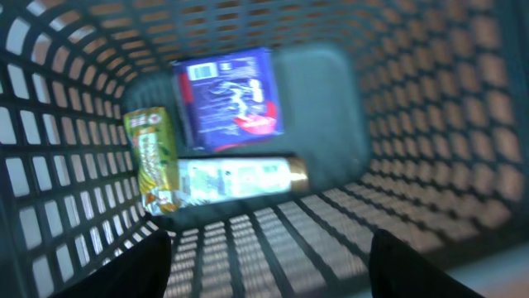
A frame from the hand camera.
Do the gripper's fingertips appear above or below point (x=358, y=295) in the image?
above

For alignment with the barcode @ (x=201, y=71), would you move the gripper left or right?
left

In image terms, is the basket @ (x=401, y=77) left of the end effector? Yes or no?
no

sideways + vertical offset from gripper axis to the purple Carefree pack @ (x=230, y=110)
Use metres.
left by 0.045 m and down by 0.035 m

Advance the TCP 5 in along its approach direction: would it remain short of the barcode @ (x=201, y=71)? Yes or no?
yes

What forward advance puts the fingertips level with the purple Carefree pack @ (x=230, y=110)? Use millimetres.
263 mm

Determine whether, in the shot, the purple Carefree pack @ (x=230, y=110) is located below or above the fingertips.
above

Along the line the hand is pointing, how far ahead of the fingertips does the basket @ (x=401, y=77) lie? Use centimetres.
28.0 cm

